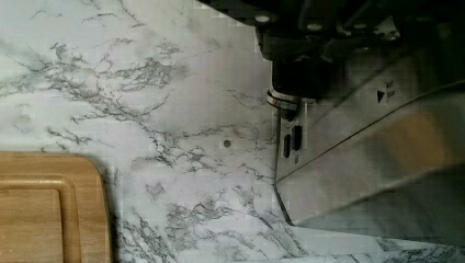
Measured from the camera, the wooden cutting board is 205 millimeters away.
